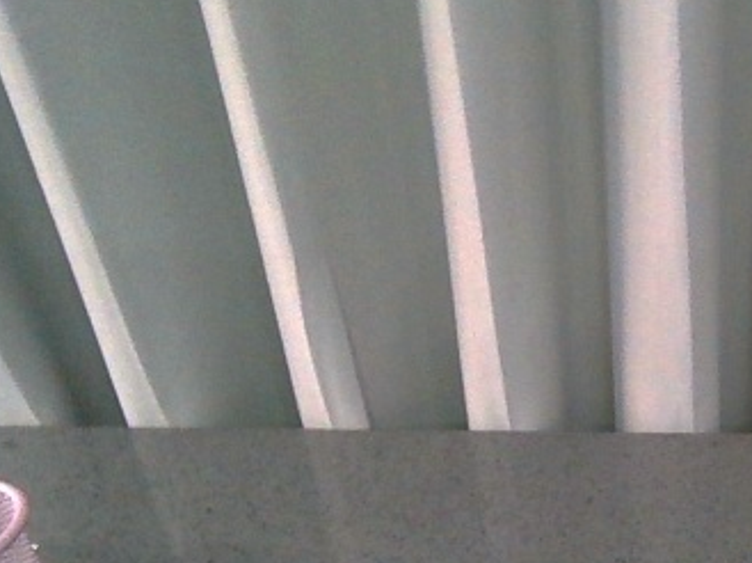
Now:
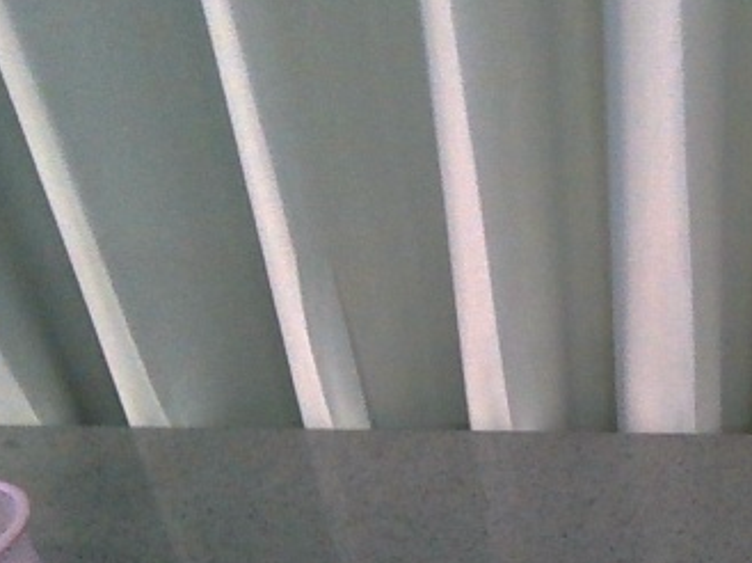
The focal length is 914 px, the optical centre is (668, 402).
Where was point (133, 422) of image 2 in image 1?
[132, 423]
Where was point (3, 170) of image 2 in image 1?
[1, 171]
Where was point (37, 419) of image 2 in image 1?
[36, 420]
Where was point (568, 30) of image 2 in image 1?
[565, 30]
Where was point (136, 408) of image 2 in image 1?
[134, 409]
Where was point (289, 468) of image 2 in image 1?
[287, 467]
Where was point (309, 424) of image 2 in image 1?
[308, 424]
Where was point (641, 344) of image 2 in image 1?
[639, 343]
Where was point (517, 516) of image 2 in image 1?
[515, 515]
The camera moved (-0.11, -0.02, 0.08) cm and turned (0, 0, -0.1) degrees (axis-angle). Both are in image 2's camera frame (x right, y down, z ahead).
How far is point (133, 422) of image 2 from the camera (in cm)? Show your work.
Match in image 1: (132, 423)
Lens distortion: small
Corrected for the turn = (132, 423) rotated by (0, 0, 0.1) degrees = (132, 422)
Shift in x = 132 - 133 = -1 px, too small to triangulate
Estimated depth: about 67.6 cm
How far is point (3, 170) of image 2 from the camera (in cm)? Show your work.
Match in image 1: (1, 171)
Lens distortion: too large to triangulate
Estimated depth: about 60.7 cm
